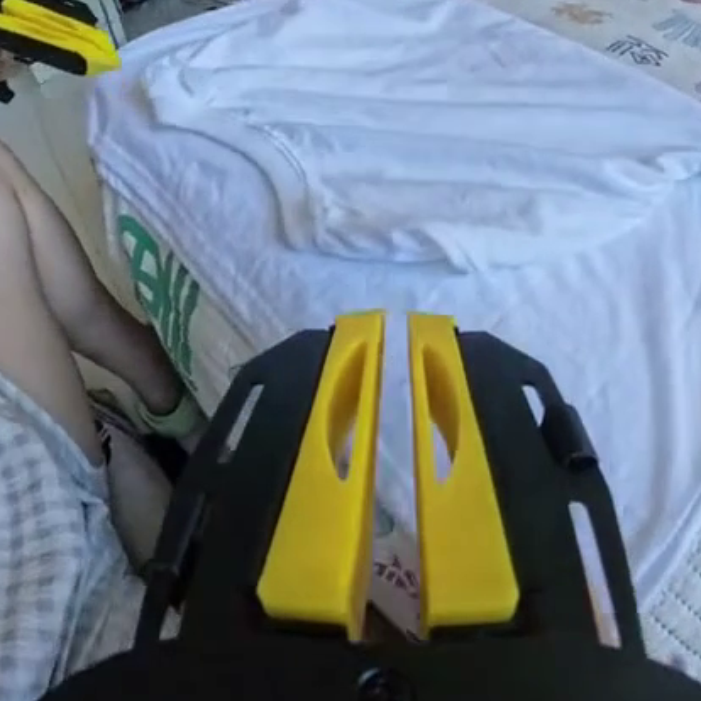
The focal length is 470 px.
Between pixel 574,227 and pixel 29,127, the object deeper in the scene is pixel 29,127.
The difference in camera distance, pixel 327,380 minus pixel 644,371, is -10.7 centimeters.
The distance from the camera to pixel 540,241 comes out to 24.0 centimeters.
